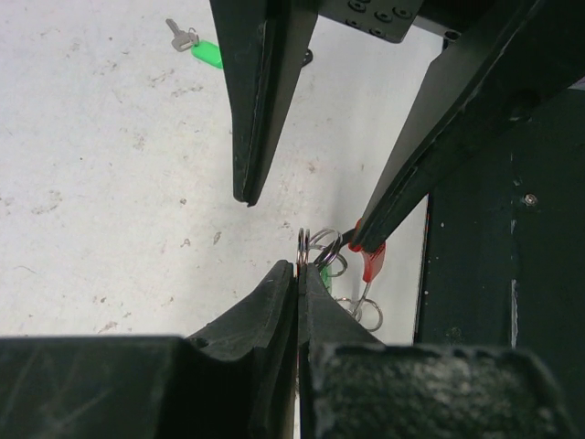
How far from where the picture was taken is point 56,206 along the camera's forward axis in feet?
1.083

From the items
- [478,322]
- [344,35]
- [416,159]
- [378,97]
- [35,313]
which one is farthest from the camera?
[344,35]

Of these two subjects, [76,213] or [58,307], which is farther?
[76,213]

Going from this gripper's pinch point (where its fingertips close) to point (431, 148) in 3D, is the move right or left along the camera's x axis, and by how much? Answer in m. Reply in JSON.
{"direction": "right", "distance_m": 0.038}

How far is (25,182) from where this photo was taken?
342 mm

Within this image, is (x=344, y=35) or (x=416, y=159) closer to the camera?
(x=416, y=159)

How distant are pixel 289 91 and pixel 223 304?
188mm

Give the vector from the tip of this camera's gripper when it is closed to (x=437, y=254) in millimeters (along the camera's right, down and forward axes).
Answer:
(108, 8, 145)

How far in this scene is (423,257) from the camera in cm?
29.4

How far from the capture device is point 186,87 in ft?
1.254

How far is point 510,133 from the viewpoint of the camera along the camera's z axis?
0.338m

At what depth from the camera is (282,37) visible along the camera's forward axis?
0.105 meters

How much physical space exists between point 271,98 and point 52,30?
0.429 metres

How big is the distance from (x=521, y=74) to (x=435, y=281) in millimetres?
219

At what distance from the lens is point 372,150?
1.113ft

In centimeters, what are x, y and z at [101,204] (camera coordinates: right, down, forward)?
(-15.5, -1.2, 32.8)

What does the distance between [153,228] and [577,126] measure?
37.5 centimetres

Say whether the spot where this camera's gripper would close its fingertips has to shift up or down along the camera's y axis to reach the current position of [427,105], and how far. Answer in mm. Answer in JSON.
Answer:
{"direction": "up", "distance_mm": 56}

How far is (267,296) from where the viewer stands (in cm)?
10.4

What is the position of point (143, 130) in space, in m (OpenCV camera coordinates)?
(-0.133, -0.080, 0.361)

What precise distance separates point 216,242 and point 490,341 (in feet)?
0.689

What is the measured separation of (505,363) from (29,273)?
0.348 meters

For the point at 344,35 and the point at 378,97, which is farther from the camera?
the point at 344,35

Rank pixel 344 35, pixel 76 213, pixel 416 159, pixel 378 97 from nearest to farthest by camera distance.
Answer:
1. pixel 416 159
2. pixel 76 213
3. pixel 378 97
4. pixel 344 35

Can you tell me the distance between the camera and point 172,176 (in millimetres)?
337

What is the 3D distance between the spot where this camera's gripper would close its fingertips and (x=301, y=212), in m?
0.168

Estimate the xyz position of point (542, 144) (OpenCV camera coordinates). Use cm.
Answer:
(21.7, -6.5, 33.1)
